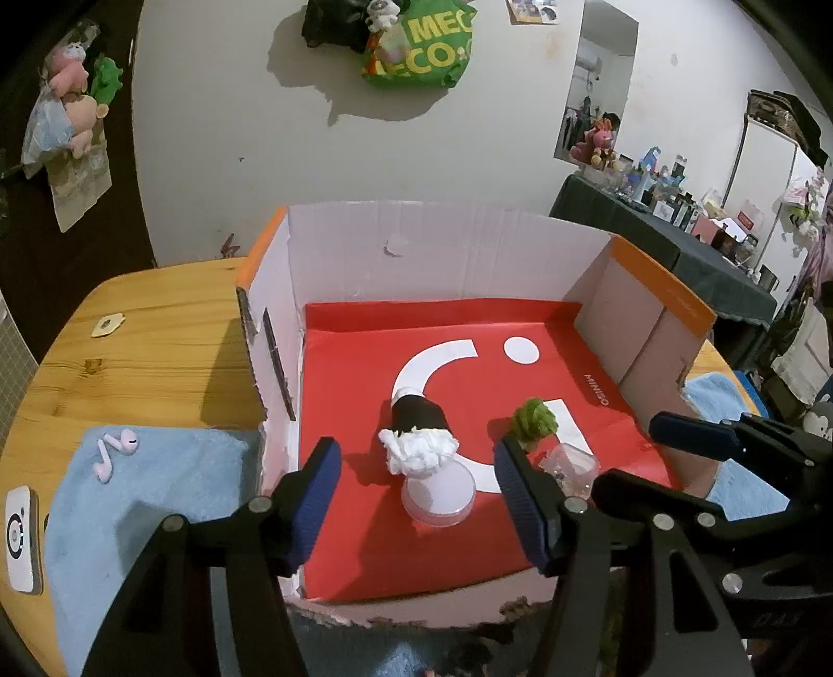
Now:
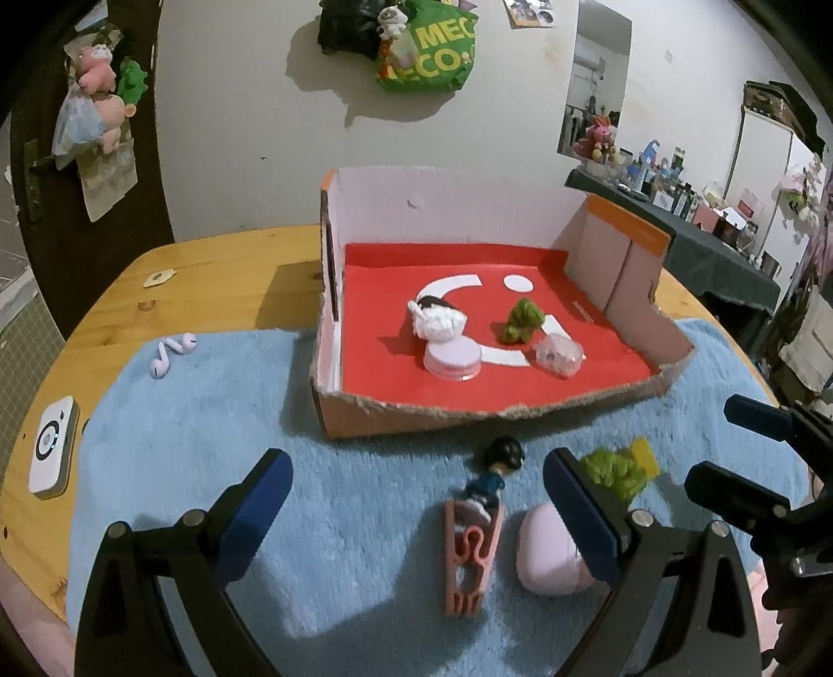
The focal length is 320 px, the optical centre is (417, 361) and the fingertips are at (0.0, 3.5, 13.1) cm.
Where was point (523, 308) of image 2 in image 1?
[532, 416]
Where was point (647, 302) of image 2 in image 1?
[675, 388]
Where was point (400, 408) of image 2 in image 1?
[366, 627]
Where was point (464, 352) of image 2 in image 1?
[453, 490]
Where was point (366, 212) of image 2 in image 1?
[328, 262]
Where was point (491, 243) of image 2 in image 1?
[489, 297]
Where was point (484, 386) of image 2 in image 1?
[479, 530]
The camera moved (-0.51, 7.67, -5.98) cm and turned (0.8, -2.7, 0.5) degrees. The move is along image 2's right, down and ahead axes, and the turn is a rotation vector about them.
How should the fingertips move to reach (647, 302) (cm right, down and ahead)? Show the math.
Match in image 1: (675, 388)
Lens distortion: too large to triangulate
Depth by eye ~ 23.9 cm
Right of the camera ~ 21.5 cm
Down from the camera ~ -5.5 cm
From the fingertips = (right, down, depth) - fingertips = (21.5, -5.5, 23.9) - (0.0, 3.5, 13.1) = (21.5, -9.0, 10.8) cm
Between the fingers? no
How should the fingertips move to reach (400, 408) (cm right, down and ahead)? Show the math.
Match in image 1: (366, 627)
Lens distortion: too large to triangulate
Depth by eye ~ 14.4 cm
Right of the camera = (x - centre x) * depth / focal length = (400 - 417) * 14.4 / 320 = -0.8 cm
Down from the camera = (y - centre y) * depth / focal length = (408 - 361) * 14.4 / 320 = 2.1 cm
From the fingertips = (right, down, depth) - fingertips = (-0.8, 2.1, 14.4) - (0.0, 3.5, 13.1) = (-0.8, -1.4, 1.3) cm
Between the fingers? no
